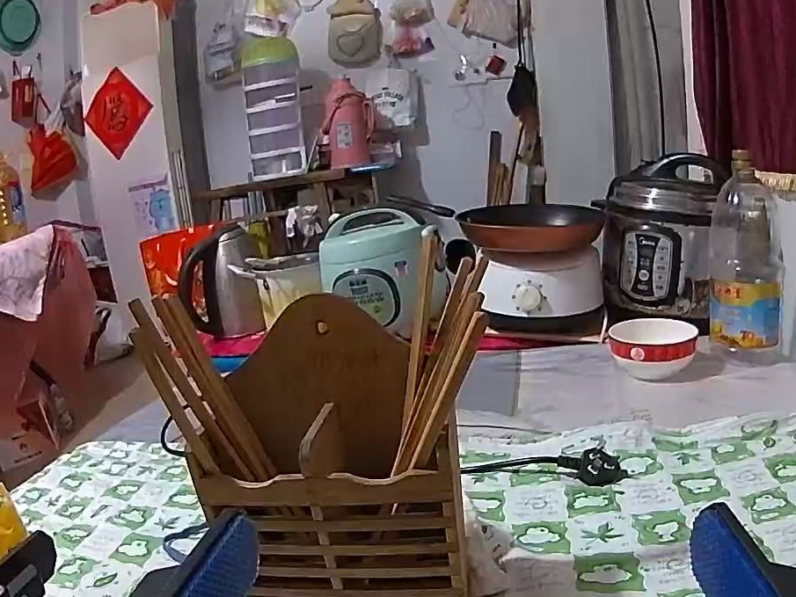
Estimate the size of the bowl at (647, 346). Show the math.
Physical span ≈ 11.1 cm
Opposite edges: (609, 349), (696, 349)
Span in the image = 696 − 609 = 87 px
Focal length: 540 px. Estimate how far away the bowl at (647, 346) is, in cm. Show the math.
Depth = focal length × physical span / span in the image = 540 × 11.1 / 87 = 68.9 cm
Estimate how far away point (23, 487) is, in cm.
46.7
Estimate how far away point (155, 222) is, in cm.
211.4
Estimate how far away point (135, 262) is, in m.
2.211
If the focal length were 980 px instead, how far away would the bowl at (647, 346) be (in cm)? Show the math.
Depth = focal length × physical span / span in the image = 980 × 11.1 / 87 = 125.0 cm
